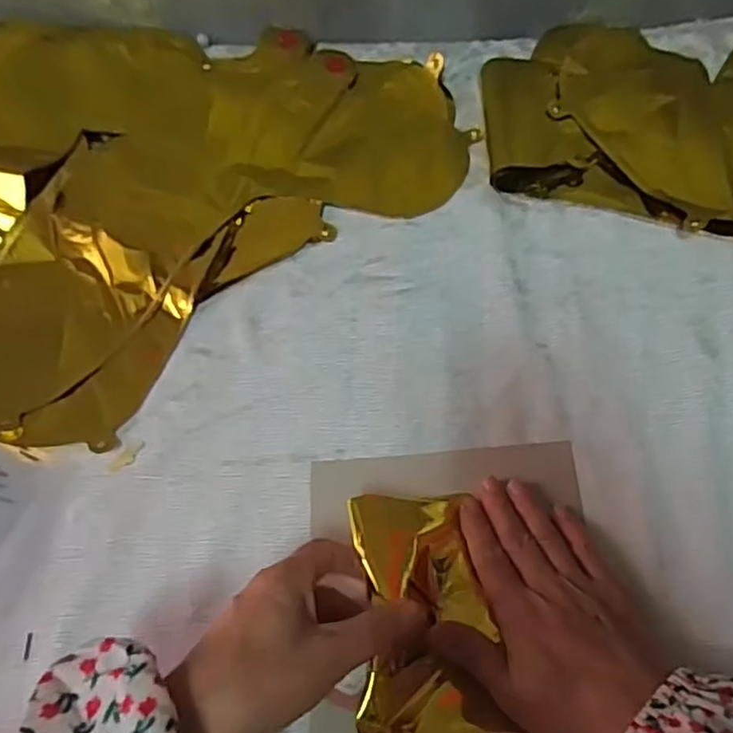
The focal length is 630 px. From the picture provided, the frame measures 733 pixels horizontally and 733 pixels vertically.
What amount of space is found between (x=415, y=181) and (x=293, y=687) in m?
0.39

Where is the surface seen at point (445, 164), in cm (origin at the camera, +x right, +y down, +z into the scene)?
(6.5, -15.1, 52.0)

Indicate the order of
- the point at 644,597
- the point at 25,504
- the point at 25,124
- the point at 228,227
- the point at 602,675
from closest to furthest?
the point at 602,675, the point at 644,597, the point at 25,504, the point at 228,227, the point at 25,124

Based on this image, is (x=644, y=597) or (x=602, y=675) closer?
(x=602, y=675)

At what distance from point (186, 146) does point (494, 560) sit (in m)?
0.40

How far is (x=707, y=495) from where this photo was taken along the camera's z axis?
0.35m

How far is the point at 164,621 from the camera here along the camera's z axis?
35.0 centimetres

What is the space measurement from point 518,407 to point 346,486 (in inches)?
4.82

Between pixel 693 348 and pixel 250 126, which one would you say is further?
pixel 250 126

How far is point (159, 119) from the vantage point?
1.849 ft

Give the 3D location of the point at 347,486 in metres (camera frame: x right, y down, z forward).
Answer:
(-0.010, 0.076, 0.390)

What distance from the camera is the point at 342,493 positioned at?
388 mm

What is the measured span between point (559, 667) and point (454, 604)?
0.237ft

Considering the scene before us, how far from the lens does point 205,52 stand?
0.60m

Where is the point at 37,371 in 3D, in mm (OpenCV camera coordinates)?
(-213, 8, 455)

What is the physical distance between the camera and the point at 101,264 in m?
0.49

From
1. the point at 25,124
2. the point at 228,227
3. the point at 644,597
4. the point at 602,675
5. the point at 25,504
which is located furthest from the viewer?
the point at 25,124

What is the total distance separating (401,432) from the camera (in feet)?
1.34

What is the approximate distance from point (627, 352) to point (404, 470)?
0.17 meters

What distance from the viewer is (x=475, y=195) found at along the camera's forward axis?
1.634ft

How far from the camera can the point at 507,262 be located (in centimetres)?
46.7

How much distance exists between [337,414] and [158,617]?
0.16 metres

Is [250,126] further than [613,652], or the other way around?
[250,126]
